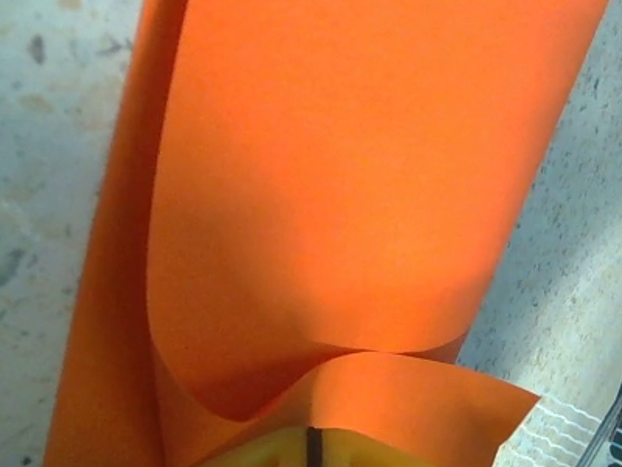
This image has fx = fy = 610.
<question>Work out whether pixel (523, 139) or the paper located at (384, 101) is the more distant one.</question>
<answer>Pixel (523, 139) is further away.</answer>
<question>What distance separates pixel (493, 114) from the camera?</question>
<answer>It's 10.6 centimetres away.</answer>
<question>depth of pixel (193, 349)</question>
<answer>Somewhere near 7.0 centimetres.</answer>
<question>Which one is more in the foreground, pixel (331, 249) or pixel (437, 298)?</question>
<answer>Looks like pixel (331, 249).</answer>
